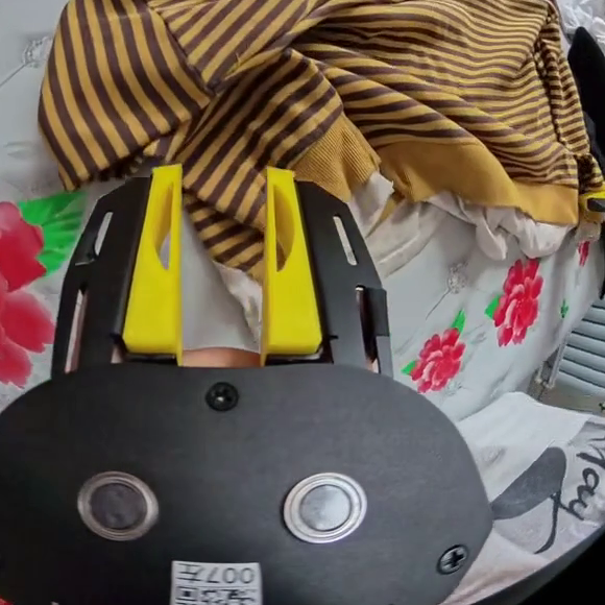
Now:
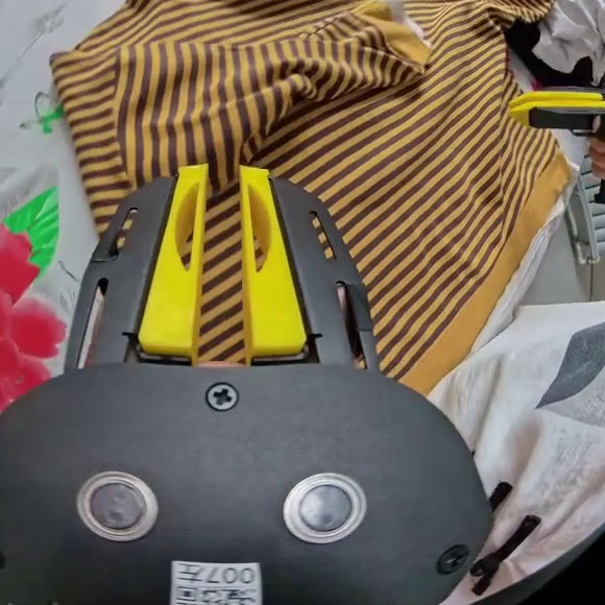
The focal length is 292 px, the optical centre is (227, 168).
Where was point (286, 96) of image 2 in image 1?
moved
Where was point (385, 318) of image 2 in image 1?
hidden
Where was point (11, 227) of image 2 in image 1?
[25, 215]
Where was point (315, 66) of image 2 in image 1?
moved
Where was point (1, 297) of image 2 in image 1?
out of view
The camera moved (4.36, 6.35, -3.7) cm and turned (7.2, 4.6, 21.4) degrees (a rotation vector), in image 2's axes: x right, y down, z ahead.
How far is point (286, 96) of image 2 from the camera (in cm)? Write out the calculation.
Same point in image 1: it moved, so can't triangulate
Estimated depth ≈ 22.9 cm
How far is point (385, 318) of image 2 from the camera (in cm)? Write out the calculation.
Same point in image 1: hidden, so can't triangulate
Estimated depth ≈ 20.7 cm
